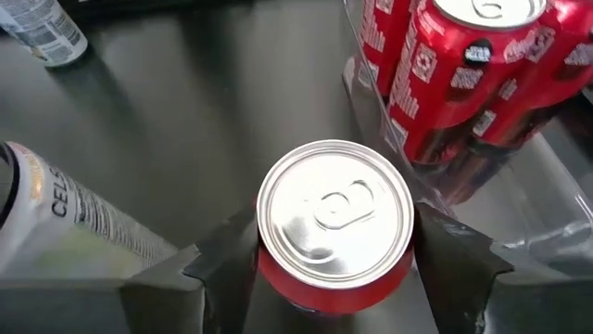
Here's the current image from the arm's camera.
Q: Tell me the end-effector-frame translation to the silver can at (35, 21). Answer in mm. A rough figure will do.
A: Left 274 millimetres, up 88 millimetres and forward 231 millimetres.
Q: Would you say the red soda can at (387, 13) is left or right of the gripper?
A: Right.
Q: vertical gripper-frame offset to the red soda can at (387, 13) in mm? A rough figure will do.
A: Up 84 millimetres.
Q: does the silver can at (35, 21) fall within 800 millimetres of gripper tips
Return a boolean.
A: True
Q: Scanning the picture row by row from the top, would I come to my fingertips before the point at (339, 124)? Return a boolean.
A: False.
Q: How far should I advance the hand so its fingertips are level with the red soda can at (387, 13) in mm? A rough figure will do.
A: About 140 millimetres.
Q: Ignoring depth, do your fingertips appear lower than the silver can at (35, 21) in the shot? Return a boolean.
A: True.
